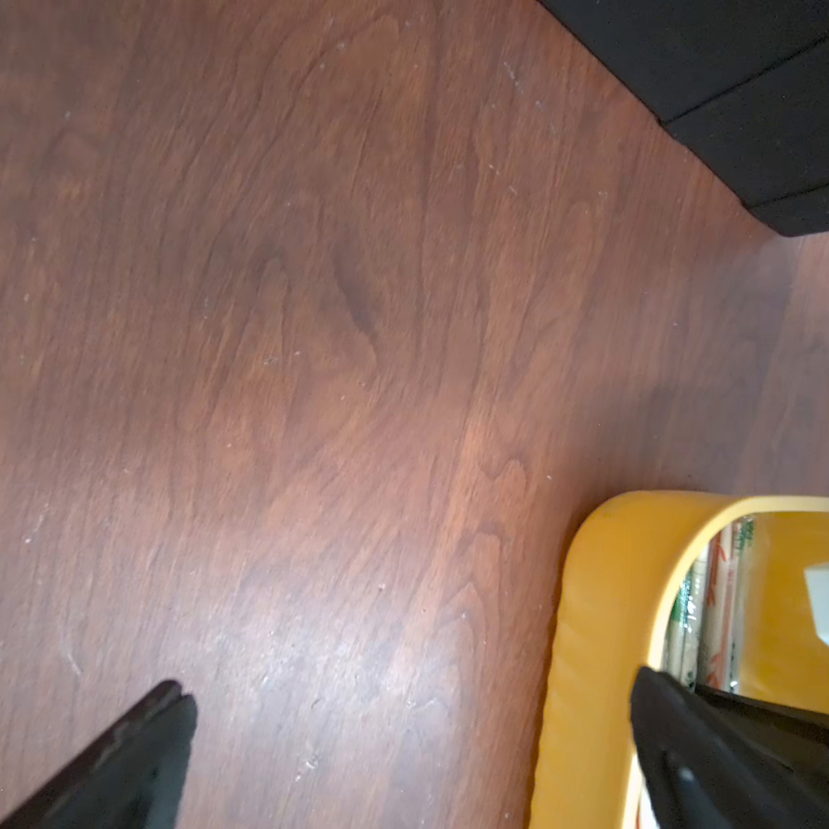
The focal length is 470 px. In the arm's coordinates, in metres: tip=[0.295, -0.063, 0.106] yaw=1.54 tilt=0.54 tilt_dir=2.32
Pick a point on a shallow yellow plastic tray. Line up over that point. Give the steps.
Shallow yellow plastic tray: at (637, 542)
Where the gripper would land: (325, 537)
Gap right in the image: about 0.117 m
Gap up in the image: about -0.005 m
Image right, in the arm's axes = (cos(yaw), sin(yaw)) = (cos(1.54), sin(1.54)) = (0.031, 1.000)
Image up, in the arm's axes = (-sin(yaw), cos(yaw)) = (-1.000, 0.031)
Move = gap right * image right + gap up * image up = 0.117 * (0.031, 1.000) + (-0.005) * (-1.000, 0.031) = (0.009, 0.117) m
Target = tip + move = (0.295, -0.063) + (0.009, 0.117) = (0.304, 0.054) m
Length of the move = sqrt(0.009^2 + 0.117^2) = 0.117 m
Lined up before moving (within 0.02 m)? 0.117 >= 0.02, so no
